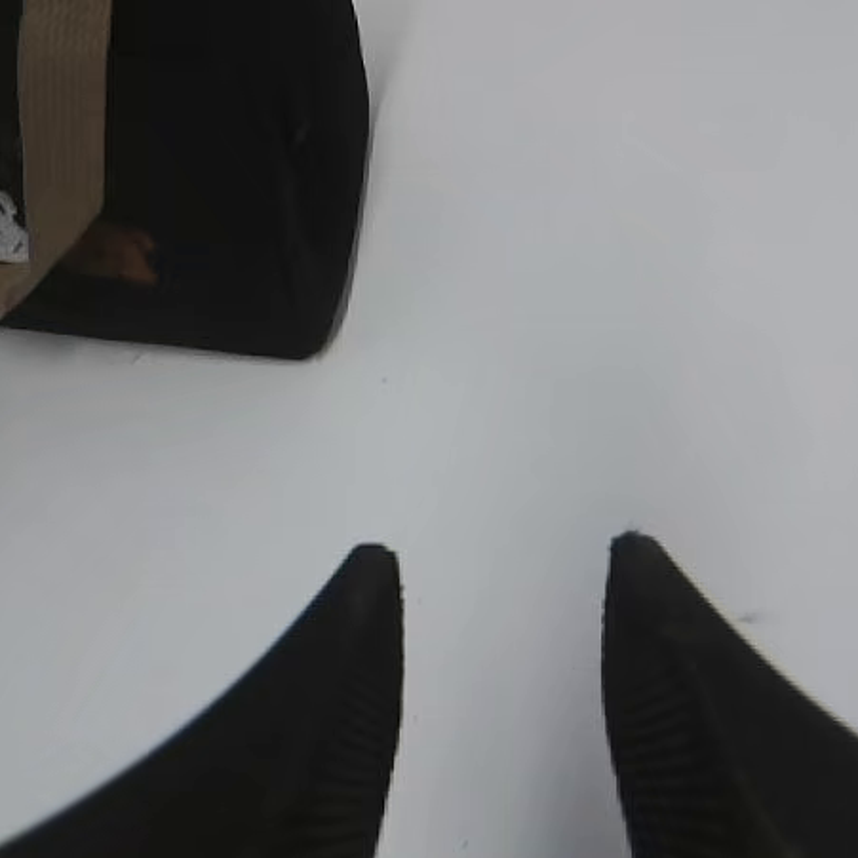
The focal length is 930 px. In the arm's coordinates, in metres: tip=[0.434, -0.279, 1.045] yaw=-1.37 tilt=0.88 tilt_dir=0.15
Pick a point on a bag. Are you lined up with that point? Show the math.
Bag: at (191, 174)
Where the gripper would land if lowered vertically: (458, 790)
Error right in the image ≈ -0.102 m
Error up in the image ≈ 0.202 m
Image right, in the arm's axes = (cos(yaw), sin(yaw)) = (cos(-1.37), sin(-1.37)) = (0.199, -0.980)
Image up, in the arm's axes = (-sin(yaw), cos(yaw)) = (0.980, 0.199)
Move = error right × image right + error up × image up = -0.102 × (0.199, -0.980) + 0.202 × (0.980, 0.199) = (0.178, 0.140) m
New position = tip + move = (0.434, -0.279) + (0.178, 0.140) = (0.612, -0.139) m
Length of the move = √(0.178² + 0.140²) = 0.226 m
Lined up (within 0.02 m)? 0.226 ≥ 0.02, so no
